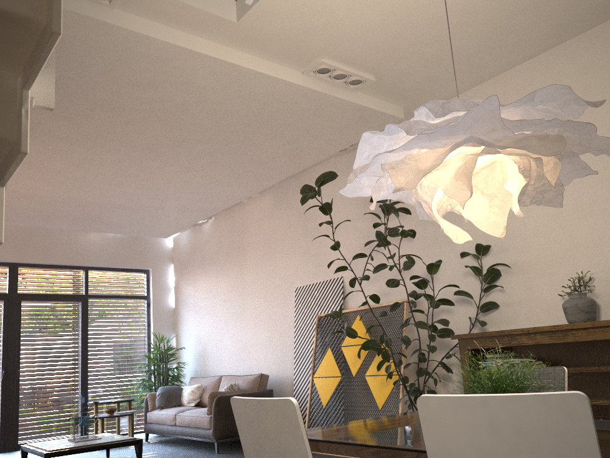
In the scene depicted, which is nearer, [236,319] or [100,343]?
[236,319]

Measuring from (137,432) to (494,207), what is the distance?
29.2ft

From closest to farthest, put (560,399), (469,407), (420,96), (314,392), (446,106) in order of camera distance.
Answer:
(560,399)
(469,407)
(446,106)
(420,96)
(314,392)

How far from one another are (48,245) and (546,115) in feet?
28.7

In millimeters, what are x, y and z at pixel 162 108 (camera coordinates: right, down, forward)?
(-1317, -1114, 5173)

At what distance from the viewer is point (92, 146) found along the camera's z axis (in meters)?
5.90

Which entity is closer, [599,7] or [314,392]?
[599,7]

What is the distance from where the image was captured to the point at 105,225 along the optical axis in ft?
29.3

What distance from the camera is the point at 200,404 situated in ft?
26.8

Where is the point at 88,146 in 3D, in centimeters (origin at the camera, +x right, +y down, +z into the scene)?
(-230, -87, 590)

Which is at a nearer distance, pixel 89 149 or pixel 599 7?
pixel 599 7

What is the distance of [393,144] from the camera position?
88.9 inches

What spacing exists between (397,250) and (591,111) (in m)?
2.32

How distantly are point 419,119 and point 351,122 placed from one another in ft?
12.0

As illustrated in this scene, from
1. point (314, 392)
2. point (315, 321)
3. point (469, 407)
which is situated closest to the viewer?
point (469, 407)

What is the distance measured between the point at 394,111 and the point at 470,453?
468cm

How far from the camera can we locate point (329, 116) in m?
5.59

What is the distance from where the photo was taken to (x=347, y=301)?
6603 millimetres

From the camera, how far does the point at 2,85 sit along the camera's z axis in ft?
4.77

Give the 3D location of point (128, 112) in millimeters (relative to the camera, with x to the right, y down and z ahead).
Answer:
(-1645, -1081, 5206)

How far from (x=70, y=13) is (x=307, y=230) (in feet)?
13.7

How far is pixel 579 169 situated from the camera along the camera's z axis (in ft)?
7.75

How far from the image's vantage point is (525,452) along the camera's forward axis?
4.29 feet
